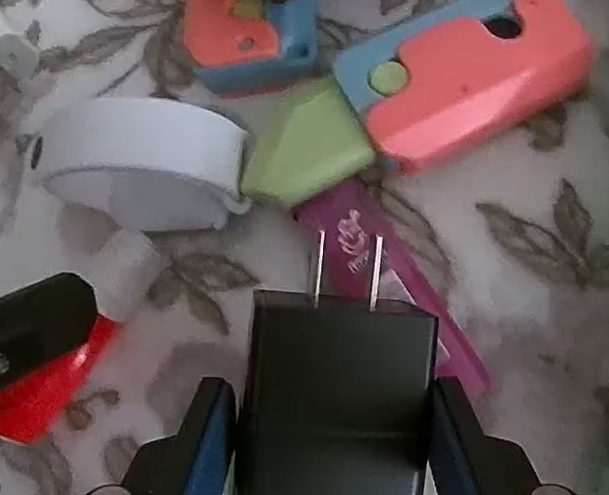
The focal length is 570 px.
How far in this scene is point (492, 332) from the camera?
143mm

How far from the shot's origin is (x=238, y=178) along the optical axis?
0.151m

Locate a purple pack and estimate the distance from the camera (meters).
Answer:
(388, 275), 0.147 meters

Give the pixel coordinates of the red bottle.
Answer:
(44,385)

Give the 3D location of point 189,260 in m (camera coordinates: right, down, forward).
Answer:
(-0.034, 0.004, 0.168)

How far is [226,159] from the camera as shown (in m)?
0.146

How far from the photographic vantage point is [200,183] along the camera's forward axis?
0.148 meters

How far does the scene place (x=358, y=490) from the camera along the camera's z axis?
0.107 meters

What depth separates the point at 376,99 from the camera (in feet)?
0.465

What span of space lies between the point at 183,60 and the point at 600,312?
15.4 centimetres

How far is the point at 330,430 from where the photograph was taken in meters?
0.107

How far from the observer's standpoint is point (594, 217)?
0.471 ft

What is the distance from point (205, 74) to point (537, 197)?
0.104 metres

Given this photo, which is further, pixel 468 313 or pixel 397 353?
pixel 468 313

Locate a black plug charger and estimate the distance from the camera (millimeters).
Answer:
[332, 423], 107 millimeters

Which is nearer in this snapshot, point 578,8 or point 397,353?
point 397,353

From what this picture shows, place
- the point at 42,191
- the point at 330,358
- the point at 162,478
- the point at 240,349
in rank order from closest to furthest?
the point at 162,478 < the point at 330,358 < the point at 240,349 < the point at 42,191

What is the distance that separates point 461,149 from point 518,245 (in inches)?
1.19

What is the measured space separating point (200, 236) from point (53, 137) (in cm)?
5.3

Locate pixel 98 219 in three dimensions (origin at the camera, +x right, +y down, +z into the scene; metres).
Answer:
(-0.068, -0.009, 0.179)
